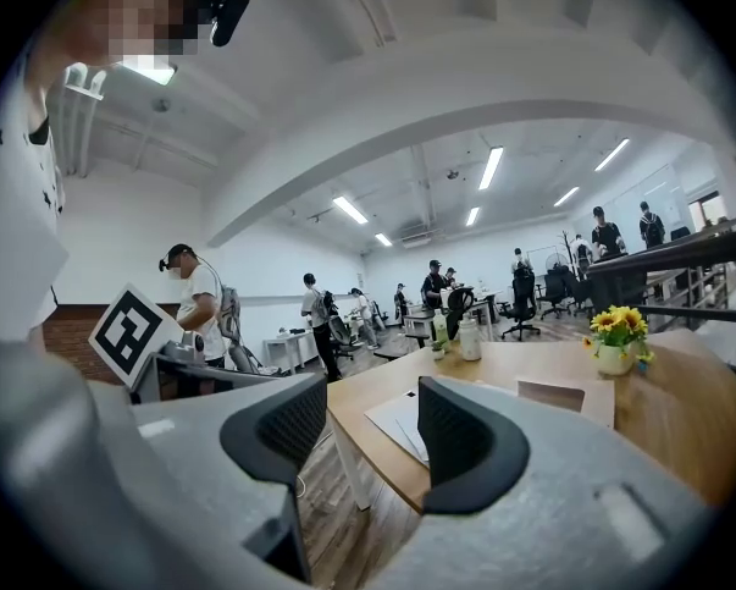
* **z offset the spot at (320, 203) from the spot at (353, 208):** 51 centimetres.
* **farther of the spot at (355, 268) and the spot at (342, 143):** The spot at (355, 268).
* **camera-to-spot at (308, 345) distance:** 381 centimetres.
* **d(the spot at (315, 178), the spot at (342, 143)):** 37 centimetres.
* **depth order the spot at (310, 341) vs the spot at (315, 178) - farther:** The spot at (310, 341).
